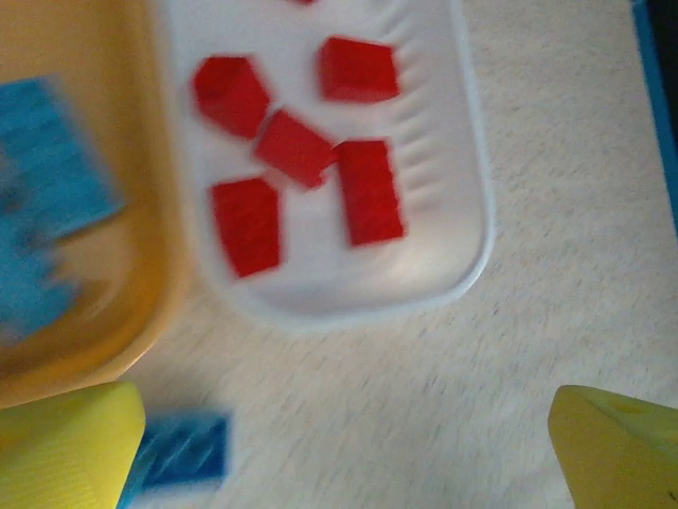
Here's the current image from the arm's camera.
The red lego near x=231, y=94 lies at roughly 20.4 cm from the camera.
The arm's lateral step to align the jaws with the red lego near x=231, y=94 is 5.7 cm to the left.
Measured in the wrist cam image, the red brick near x=292, y=147's vertical distance from the end effector's aim line is 2.1 cm up.
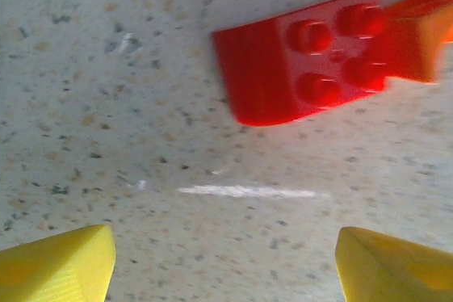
The orange lego near x=440, y=14 lies at roughly 8.1 cm from the camera.
The arm's lateral step to align the jaws with the orange lego near x=440, y=14 is 5.6 cm to the right.
Measured in the wrist cam image, the red lego near x=299, y=63's vertical distance from the end effector's aim line is 4.8 cm up.
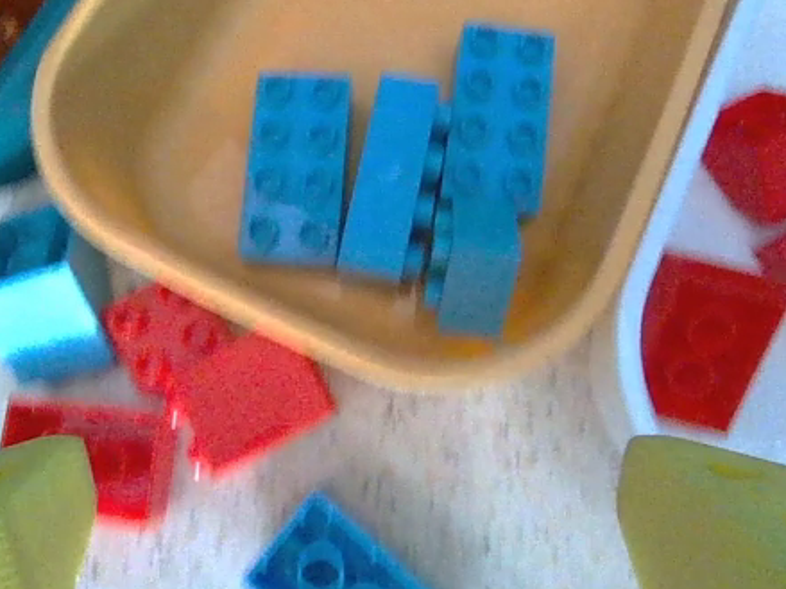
The light blue brick near x=38, y=294 lies at roughly 20.4 cm from the camera.
The arm's lateral step to align the jaws with the light blue brick near x=38, y=294 is 9.1 cm to the left.
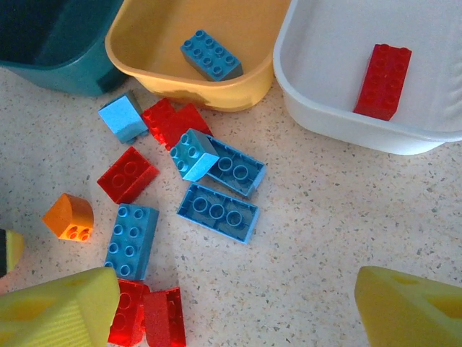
The red lego near x=385, y=75 lies at roughly 24.5 cm from the camera.
The arm's lateral step to align the jaws with the light blue lego near x=228, y=216 is 0.5 cm to the left.
